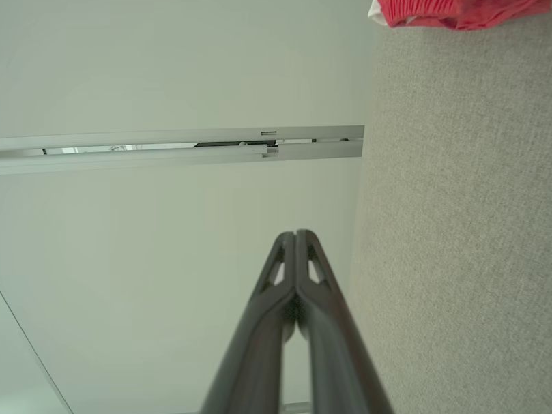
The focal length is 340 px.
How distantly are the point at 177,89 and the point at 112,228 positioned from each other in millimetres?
352

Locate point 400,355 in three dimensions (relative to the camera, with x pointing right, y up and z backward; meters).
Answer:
(0.125, -0.150, -0.331)

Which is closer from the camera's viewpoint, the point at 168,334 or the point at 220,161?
the point at 220,161

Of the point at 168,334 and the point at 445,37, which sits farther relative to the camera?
the point at 168,334

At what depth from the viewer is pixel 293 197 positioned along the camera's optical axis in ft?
2.549

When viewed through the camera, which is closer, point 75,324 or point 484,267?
point 484,267

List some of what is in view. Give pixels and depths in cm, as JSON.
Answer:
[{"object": "desk", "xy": [529, 242], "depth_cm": 16.9}]

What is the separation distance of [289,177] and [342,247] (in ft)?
0.775

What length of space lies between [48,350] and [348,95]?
40.00 inches

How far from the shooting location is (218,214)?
780 mm

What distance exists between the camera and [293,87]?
2.188 feet

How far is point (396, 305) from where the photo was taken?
0.338 metres

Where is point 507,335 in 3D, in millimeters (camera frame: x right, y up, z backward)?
(132, -74, -184)

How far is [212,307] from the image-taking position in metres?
0.898

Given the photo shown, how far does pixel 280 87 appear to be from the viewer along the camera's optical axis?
0.666 m

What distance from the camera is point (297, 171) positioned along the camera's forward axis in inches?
29.56

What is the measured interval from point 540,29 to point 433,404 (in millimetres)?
275

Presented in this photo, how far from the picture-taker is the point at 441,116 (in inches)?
9.79
